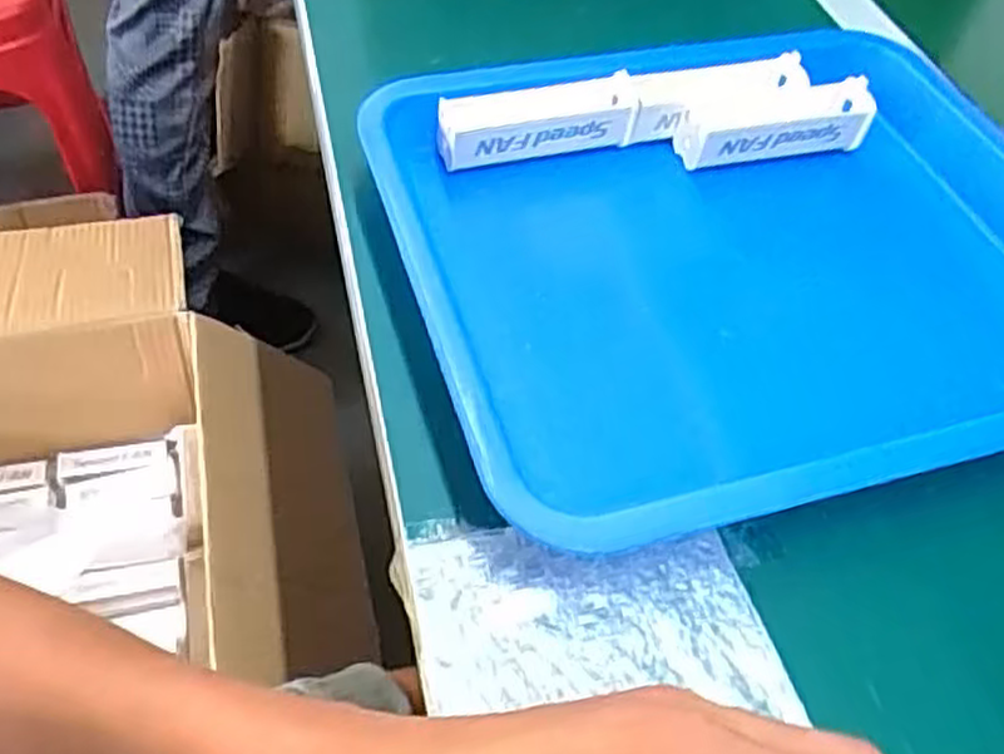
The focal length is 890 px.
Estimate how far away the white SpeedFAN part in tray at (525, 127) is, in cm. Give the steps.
Opposite edges: (436, 136), (638, 107)
Physical size: about 10.6 cm
Apparent size = sqrt((638 - 436)^2 + (136 - 107)^2) = 204 px
Depth = focal length * physical size / apparent size = 890 * 10.6 / 204 = 46.2 cm
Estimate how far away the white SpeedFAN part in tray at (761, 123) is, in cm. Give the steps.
Opposite edges: (672, 138), (876, 110)
Physical size: about 11.1 cm
Apparent size = sqrt((876 - 672)^2 + (138 - 110)^2) = 206 px
Depth = focal length * physical size / apparent size = 890 * 11.1 / 206 = 48.0 cm
